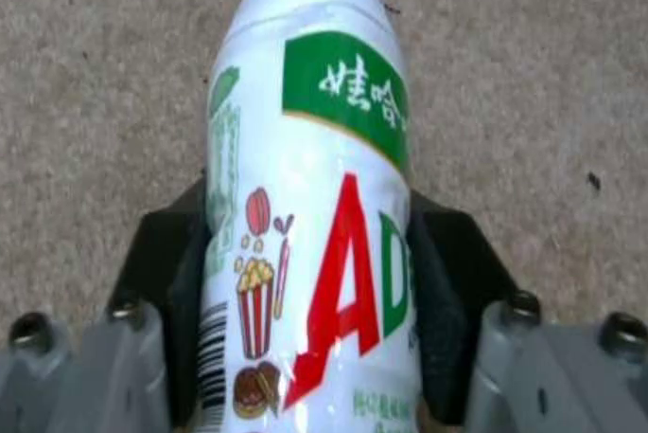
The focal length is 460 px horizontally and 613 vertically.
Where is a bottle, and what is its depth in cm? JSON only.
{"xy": [306, 431], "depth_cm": 8.3}
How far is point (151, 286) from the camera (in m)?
0.090
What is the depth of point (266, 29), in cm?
10.8
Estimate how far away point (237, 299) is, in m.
0.093
